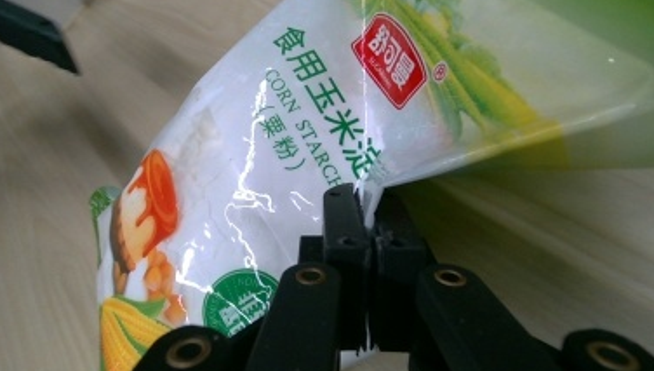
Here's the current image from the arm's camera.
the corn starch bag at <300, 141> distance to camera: 9.8 cm.
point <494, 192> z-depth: 13.0 cm.
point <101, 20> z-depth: 30.1 cm.
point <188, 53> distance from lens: 23.3 cm.
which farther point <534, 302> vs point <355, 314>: Point <534, 302>.
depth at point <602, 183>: 11.8 cm.
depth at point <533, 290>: 11.5 cm.
